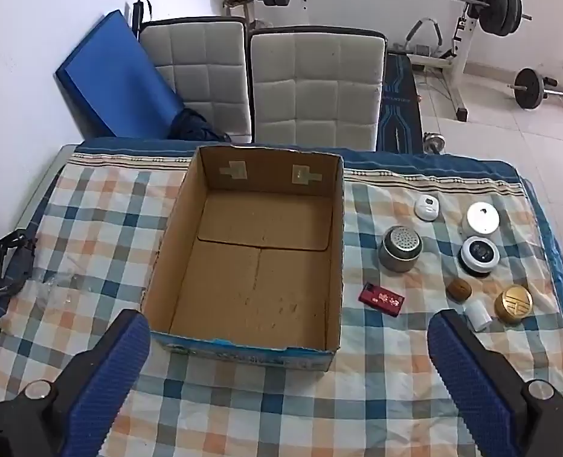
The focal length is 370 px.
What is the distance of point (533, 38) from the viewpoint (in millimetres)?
1925

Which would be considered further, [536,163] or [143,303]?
[536,163]

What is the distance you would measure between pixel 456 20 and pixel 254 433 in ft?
8.08

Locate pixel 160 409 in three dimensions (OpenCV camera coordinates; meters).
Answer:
(-0.175, 0.266, 0.474)

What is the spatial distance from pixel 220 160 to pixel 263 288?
9.32 inches

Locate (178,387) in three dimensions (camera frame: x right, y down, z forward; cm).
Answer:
(-15.1, 23.5, 49.5)

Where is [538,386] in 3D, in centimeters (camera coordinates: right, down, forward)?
(6.5, 4.2, 7.1)

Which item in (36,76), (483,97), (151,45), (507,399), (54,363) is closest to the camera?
(507,399)

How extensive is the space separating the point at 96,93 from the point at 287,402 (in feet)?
2.88

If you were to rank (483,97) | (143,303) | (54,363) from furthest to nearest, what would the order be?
(483,97)
(54,363)
(143,303)

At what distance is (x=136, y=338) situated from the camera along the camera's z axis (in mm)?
107

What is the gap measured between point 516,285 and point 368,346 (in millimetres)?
285

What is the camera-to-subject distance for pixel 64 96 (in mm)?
813

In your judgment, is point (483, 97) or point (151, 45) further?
point (483, 97)

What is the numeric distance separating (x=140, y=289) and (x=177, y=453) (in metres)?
0.28

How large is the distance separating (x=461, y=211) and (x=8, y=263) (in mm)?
933

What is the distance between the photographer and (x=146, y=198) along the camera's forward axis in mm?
701

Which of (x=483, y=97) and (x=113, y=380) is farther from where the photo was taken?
(x=483, y=97)

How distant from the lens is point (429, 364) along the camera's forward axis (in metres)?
0.50

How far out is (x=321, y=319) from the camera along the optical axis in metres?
0.55

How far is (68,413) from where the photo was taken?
0.07m

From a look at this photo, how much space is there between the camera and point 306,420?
18.30 inches

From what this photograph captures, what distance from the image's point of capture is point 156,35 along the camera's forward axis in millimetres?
1036
